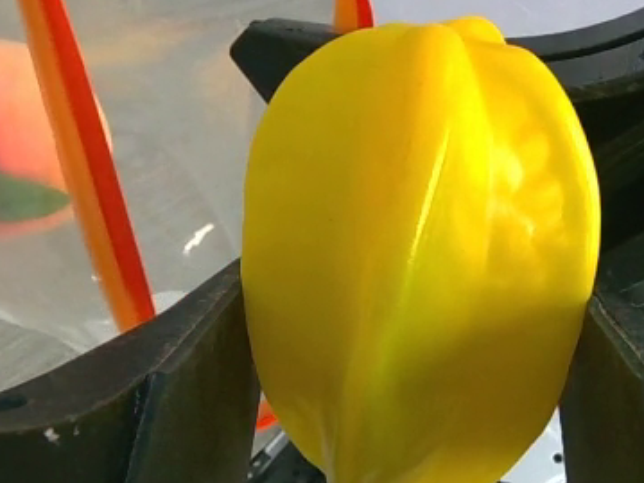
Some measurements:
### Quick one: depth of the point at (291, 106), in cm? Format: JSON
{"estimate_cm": 11.8}

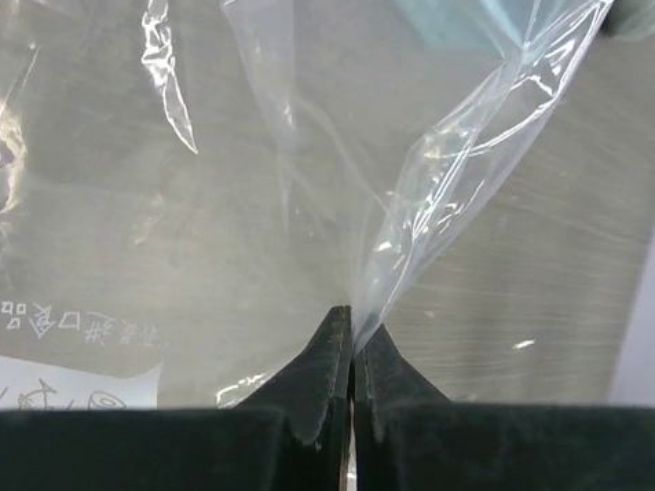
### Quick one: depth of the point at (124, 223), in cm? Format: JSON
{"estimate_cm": 27.2}

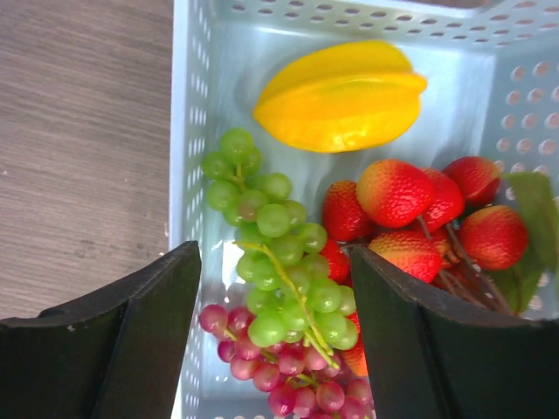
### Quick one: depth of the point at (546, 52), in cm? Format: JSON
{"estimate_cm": 19.5}

